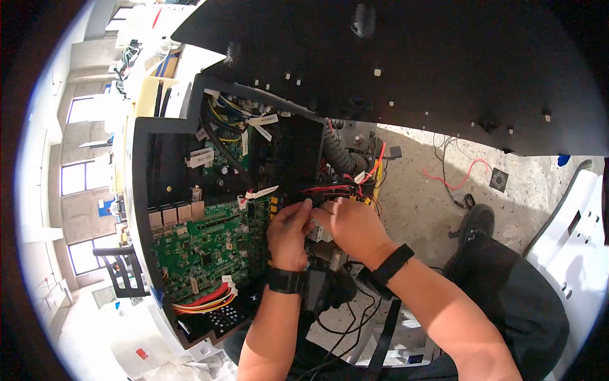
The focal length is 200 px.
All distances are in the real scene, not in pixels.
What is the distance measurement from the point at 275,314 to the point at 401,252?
0.659 feet

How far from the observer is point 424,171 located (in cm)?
52.2

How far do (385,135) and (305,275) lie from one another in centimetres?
48.2

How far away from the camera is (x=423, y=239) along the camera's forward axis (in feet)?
1.794

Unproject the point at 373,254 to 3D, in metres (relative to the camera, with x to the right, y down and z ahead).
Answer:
(0.078, 0.077, 0.266)

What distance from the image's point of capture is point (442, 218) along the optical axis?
19.97 inches

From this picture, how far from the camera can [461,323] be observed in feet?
0.501

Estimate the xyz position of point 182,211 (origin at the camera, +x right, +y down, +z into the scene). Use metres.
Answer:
(-0.131, 0.010, 0.156)

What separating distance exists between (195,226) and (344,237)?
0.190 meters

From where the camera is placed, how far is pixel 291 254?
28.7 centimetres

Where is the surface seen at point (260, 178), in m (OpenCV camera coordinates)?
(-0.094, -0.036, 0.310)

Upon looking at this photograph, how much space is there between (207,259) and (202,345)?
898 millimetres

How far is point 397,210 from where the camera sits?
0.585m

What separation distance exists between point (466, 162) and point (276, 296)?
58.6 cm

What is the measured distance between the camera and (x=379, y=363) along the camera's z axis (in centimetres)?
31.0

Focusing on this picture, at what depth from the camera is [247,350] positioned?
0.228 m

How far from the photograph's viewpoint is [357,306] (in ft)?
2.286

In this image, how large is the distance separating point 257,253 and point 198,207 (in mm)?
195
